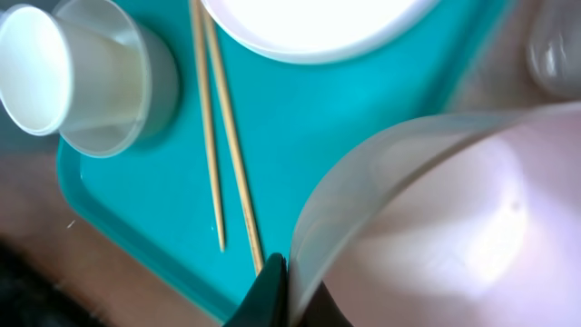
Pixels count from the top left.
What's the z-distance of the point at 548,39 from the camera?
roughly 6.2 inches
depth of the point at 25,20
roughly 7.1 inches
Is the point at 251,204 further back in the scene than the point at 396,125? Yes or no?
yes
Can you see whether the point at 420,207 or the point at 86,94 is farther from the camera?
the point at 86,94
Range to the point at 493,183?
roughly 4.4 inches
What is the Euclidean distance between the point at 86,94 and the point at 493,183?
roughly 8.7 inches
